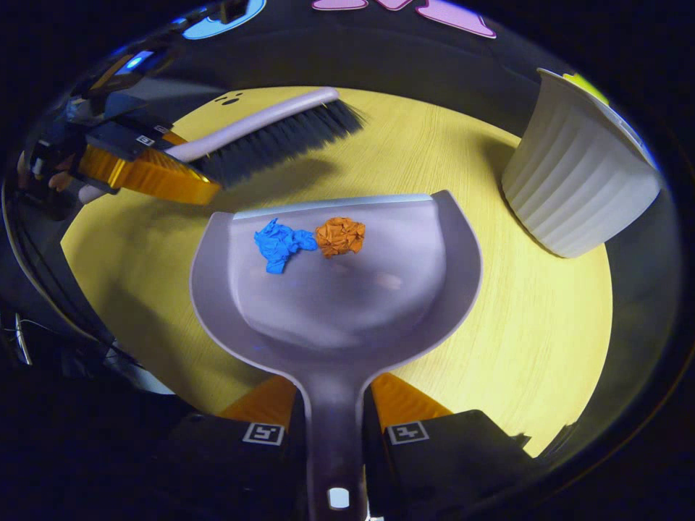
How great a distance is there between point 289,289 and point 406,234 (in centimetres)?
10.7

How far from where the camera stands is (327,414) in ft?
0.291

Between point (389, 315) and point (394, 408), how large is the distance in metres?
0.085

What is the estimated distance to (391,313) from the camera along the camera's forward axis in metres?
0.163

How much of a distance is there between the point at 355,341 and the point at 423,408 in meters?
0.080

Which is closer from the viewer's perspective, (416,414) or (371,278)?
(416,414)

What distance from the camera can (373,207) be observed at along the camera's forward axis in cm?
18.8

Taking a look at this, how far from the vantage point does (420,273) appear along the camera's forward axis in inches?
6.81

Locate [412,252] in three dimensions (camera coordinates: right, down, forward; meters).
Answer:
(0.052, -0.007, 0.180)

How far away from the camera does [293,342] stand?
0.507 ft

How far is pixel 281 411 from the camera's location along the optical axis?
0.264 feet

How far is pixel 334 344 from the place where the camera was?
6.03 inches

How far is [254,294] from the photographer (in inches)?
6.82

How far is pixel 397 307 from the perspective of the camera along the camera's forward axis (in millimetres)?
164

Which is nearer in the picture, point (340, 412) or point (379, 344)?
point (340, 412)

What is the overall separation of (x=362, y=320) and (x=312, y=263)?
0.064 meters

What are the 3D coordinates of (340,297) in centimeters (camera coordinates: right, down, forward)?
(-0.5, 3.1, 17.1)

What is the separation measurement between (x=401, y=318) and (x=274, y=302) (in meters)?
0.097

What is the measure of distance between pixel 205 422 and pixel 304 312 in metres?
0.117

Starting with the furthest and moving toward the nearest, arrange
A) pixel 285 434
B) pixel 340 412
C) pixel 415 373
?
1. pixel 415 373
2. pixel 340 412
3. pixel 285 434

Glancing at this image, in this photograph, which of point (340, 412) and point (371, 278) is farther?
point (371, 278)

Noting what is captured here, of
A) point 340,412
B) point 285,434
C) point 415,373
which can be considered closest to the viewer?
point 285,434

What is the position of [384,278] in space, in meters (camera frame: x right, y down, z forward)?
(0.029, 0.015, 0.174)
